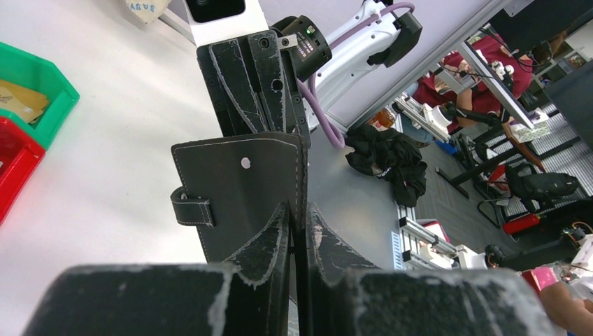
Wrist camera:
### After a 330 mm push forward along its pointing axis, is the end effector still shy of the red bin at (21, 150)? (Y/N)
N.

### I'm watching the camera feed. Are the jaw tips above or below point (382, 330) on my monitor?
Above.

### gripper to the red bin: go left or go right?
left

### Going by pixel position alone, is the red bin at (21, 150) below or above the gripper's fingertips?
Above.

